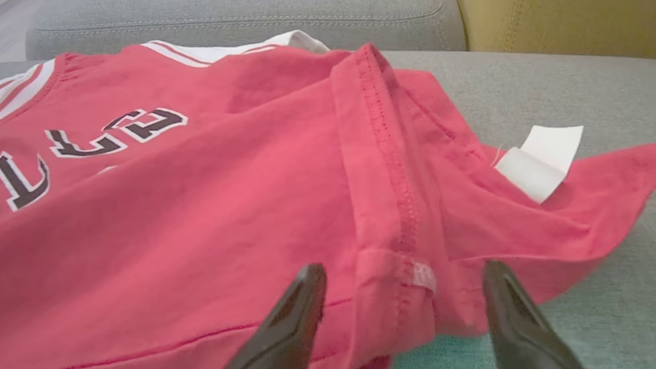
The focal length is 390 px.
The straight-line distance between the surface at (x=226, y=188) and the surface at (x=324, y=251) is 5 centimetres.
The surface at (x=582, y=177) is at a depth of 15 centimetres.
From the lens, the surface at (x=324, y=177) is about 14 centimetres away.
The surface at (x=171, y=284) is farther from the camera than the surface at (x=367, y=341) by 4 centimetres.
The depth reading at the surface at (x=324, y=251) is 13 centimetres.
